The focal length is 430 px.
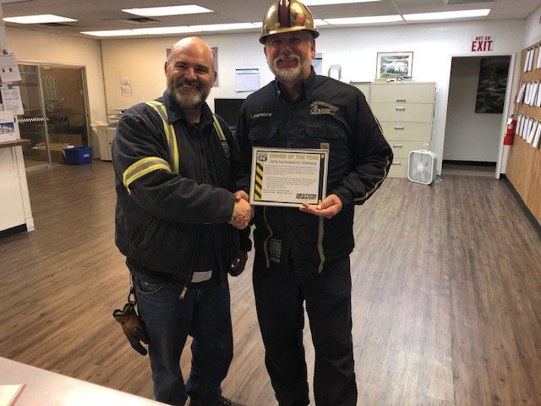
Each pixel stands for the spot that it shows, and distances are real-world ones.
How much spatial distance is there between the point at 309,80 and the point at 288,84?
8cm

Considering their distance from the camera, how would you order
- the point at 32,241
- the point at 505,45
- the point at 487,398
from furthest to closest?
the point at 505,45
the point at 32,241
the point at 487,398

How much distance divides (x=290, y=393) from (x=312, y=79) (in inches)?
50.6

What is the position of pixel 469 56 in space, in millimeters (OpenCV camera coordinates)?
(3261, -2403, 7023)

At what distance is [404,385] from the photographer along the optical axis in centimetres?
212

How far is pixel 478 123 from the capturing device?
326 inches

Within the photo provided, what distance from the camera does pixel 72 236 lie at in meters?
4.34

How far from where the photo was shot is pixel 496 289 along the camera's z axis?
3131 millimetres

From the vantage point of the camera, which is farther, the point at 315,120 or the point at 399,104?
the point at 399,104

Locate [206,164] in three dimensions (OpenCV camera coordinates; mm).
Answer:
(-233, -140, 1563)

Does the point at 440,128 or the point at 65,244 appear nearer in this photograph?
the point at 65,244

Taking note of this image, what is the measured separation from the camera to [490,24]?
6.79 meters

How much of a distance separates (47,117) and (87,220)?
457 centimetres

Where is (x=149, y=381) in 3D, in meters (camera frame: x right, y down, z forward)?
(-0.61, 0.89, 2.14)

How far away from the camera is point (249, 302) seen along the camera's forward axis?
2.97m

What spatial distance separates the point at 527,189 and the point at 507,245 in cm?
155

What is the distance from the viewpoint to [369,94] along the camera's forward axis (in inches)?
286

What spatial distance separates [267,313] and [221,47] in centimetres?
764

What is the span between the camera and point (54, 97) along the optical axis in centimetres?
852

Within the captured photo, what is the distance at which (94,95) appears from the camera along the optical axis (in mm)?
9344

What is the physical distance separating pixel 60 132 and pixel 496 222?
8.05 metres

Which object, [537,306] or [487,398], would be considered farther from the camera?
[537,306]

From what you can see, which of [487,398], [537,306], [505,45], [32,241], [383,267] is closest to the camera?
[487,398]
